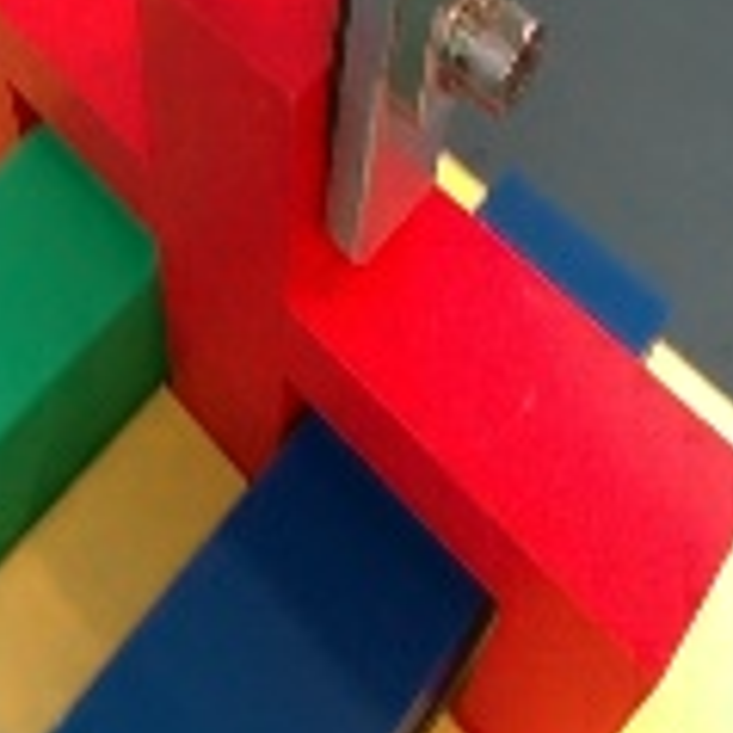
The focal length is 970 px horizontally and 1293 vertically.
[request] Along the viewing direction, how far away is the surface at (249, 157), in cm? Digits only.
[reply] 12.7
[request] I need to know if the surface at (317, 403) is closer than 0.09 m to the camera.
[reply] No
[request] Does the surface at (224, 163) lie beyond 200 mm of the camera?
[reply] No
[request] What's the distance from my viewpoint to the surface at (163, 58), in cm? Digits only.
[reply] 13.2
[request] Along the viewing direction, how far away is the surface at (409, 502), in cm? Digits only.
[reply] 14.5
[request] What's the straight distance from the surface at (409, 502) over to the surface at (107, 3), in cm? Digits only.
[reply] 8.3
